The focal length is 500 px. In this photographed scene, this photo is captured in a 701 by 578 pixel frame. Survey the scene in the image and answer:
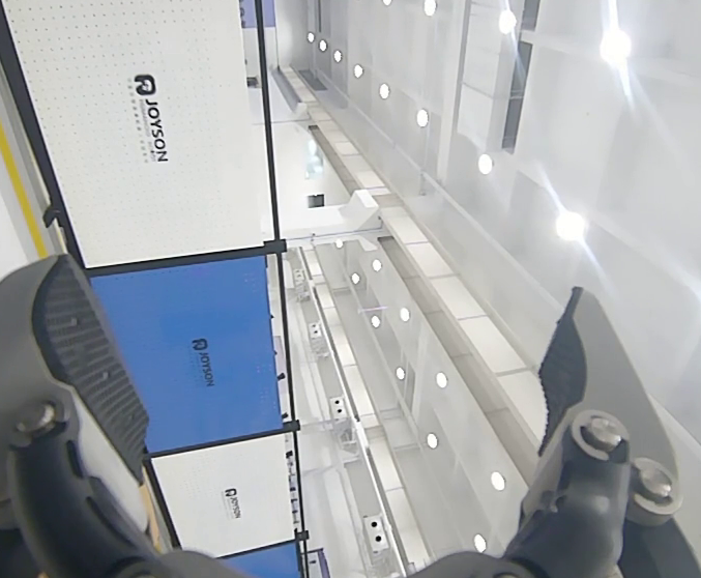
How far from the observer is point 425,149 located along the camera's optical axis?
11.98 m

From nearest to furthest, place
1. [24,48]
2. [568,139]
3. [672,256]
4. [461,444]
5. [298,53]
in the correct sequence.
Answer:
[24,48], [672,256], [568,139], [461,444], [298,53]

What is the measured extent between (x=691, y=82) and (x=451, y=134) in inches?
206.81

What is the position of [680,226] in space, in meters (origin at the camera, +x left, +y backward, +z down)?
(-4.615, -6.962, -0.878)

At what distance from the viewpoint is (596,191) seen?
7996 mm

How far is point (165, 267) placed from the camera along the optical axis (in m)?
2.62

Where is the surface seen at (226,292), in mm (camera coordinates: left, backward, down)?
(704, -2798, 19)

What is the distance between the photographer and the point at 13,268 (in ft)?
6.55

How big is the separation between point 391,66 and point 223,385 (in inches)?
447.44

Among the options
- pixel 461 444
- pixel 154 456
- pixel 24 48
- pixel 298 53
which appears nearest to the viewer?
pixel 24 48

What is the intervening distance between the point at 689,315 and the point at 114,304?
752.9 centimetres

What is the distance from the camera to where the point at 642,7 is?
21.326ft

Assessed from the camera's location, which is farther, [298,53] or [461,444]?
[298,53]

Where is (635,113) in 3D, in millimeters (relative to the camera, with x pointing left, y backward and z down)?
(-4133, -7150, -2555)

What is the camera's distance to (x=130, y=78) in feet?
6.82

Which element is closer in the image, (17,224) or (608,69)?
(17,224)

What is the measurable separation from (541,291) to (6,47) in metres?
8.85

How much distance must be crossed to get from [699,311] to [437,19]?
25.468 ft

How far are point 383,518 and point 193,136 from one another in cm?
842.7

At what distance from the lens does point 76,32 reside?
193.7cm

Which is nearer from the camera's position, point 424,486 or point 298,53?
point 424,486

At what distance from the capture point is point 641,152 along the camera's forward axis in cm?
723.5

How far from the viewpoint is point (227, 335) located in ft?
9.72
